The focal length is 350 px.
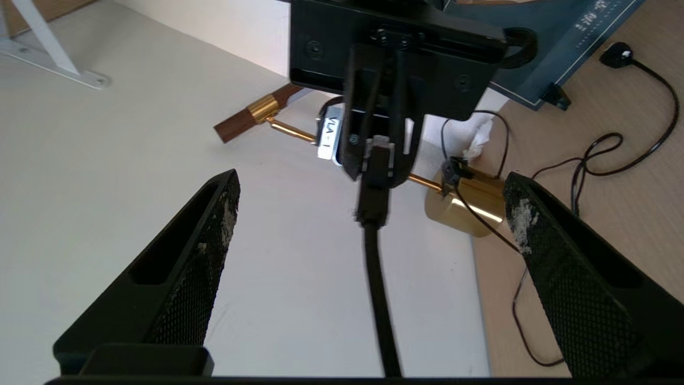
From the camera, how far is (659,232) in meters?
0.352

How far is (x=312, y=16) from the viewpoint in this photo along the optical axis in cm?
16.4

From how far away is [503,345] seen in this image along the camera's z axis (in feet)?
1.625

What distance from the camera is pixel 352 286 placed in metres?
0.497

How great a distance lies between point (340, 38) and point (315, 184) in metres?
0.435

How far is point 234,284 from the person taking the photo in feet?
1.433

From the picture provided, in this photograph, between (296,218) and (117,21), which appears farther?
(117,21)

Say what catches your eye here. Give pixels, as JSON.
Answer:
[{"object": "black cable", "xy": [374, 257]}]

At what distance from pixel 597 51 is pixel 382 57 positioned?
1.833 ft

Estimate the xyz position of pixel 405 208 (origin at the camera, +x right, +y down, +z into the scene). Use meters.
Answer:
(0.117, 0.020, 0.647)

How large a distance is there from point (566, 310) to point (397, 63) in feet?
0.398

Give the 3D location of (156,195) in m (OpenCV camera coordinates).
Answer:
(-0.252, -0.003, 0.472)

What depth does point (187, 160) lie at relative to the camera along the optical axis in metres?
0.530

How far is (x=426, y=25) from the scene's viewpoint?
0.160 m

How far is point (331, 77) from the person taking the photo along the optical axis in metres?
0.187

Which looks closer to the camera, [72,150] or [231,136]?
[72,150]

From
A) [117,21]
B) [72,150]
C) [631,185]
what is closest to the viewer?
[631,185]

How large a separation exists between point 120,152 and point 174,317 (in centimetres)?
51.2
